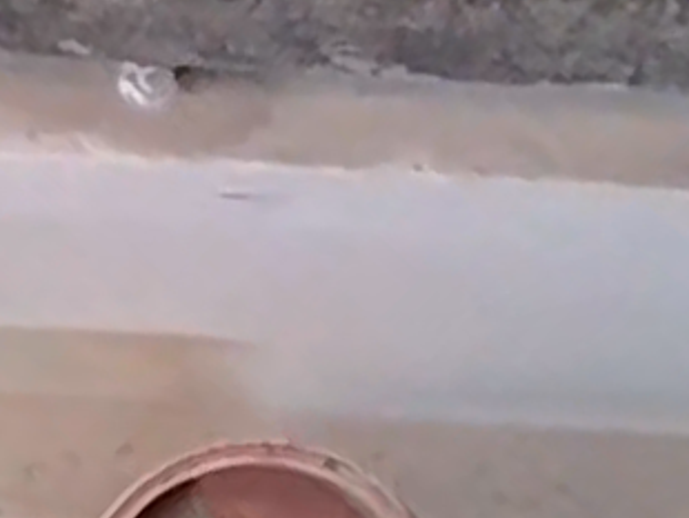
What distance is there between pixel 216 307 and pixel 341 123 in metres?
0.18

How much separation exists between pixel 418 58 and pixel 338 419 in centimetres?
40.0

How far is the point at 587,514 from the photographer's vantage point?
0.80m

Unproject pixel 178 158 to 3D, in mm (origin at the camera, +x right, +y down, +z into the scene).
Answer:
(-51, -31, 433)

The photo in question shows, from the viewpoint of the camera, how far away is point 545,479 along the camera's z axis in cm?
79.1

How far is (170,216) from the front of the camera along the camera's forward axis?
0.48 meters

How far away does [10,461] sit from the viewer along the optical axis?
777 millimetres

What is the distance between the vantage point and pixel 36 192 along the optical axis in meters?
0.46

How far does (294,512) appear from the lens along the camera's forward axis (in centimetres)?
76.1

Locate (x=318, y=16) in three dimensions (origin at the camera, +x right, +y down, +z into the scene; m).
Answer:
(-0.007, -0.068, 0.400)

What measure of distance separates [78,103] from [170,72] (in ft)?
0.10

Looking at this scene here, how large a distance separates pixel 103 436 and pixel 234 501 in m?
0.08

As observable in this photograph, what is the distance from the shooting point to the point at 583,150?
44.1 cm

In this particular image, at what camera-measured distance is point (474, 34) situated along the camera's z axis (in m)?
0.41

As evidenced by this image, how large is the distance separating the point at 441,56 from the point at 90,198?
12.8 centimetres

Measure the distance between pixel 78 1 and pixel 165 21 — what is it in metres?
0.03

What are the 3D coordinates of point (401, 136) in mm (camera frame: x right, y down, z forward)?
(17, -37, 441)

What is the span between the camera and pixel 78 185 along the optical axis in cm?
45.0
